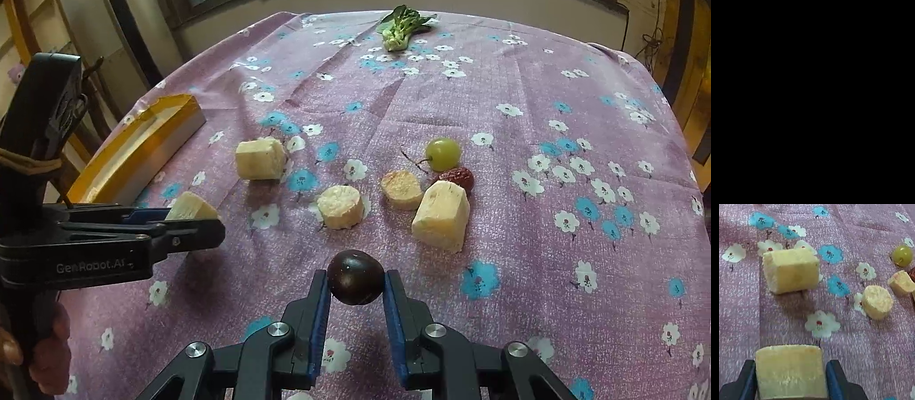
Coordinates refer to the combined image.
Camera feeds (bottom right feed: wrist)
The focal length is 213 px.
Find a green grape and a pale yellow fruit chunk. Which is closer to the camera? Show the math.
Green grape: pixel (902, 255), depth ≈ 20.6 cm
Pale yellow fruit chunk: pixel (789, 373), depth ≈ 9.8 cm
Comparison: 9.8 < 20.6
Closer to the camera: pale yellow fruit chunk
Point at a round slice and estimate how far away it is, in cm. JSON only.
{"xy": [877, 301], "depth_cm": 17.3}
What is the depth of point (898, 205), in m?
0.293
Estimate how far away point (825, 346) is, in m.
0.157
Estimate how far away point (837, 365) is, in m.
0.110
